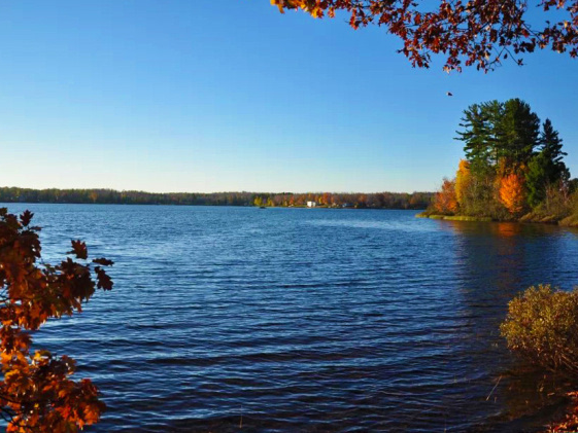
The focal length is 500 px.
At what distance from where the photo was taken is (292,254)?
1494 inches

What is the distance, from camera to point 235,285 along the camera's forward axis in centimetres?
2311

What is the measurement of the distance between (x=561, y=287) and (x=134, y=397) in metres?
19.7

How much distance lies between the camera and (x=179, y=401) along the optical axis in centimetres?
938

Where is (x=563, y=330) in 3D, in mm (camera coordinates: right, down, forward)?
(5548, 2318, 10060)

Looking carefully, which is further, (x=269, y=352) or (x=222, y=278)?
(x=222, y=278)

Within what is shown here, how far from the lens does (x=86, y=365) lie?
1131cm

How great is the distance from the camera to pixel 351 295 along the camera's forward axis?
2081 cm

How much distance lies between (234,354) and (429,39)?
8516 mm

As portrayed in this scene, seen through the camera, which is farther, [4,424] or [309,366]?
[309,366]

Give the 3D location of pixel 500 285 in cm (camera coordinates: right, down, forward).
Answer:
(989, 324, 2326)

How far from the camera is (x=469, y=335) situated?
14253 mm

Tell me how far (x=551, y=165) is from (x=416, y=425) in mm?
82983

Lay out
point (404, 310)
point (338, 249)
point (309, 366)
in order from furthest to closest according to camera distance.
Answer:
point (338, 249) > point (404, 310) > point (309, 366)

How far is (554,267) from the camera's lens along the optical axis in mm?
29145

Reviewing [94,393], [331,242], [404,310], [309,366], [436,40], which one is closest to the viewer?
[94,393]

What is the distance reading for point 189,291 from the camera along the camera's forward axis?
840 inches

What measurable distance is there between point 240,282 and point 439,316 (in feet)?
34.1

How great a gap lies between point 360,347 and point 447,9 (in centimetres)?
860

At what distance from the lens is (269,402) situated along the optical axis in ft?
30.9

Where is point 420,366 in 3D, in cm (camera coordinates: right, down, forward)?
(306, 349, 1152)

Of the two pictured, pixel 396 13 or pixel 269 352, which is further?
pixel 269 352

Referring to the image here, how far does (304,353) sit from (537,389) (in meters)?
5.23
